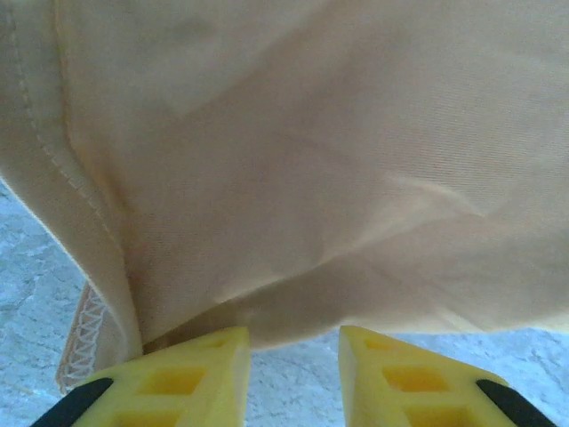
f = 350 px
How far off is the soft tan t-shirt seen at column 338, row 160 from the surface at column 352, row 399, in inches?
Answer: 2.2 inches
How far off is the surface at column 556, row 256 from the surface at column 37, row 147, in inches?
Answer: 5.6 inches
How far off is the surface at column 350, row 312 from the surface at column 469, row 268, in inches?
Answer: 1.5 inches
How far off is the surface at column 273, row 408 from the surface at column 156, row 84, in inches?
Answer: 4.2 inches
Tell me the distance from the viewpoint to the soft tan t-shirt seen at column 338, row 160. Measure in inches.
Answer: 3.5 inches
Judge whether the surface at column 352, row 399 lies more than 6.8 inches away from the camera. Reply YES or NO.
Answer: NO
